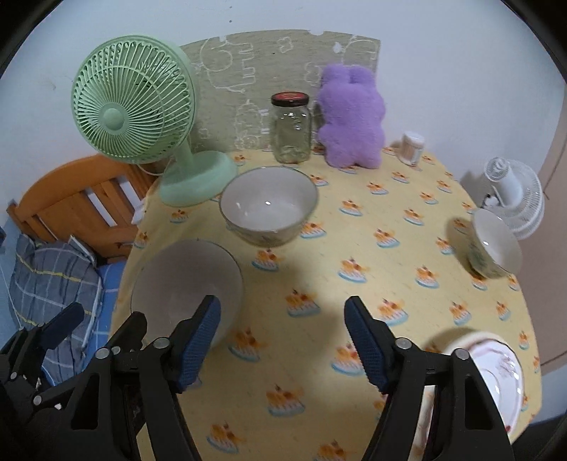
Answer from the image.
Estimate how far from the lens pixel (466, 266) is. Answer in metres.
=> 0.261 m.
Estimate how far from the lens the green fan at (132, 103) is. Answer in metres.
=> 0.173 m.
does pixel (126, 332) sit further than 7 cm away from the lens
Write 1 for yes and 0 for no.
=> 1
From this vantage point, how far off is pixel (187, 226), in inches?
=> 13.2 in.
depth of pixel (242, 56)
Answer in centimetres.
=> 30.6 cm.
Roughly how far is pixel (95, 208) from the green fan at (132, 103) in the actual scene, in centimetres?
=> 57.9 cm.
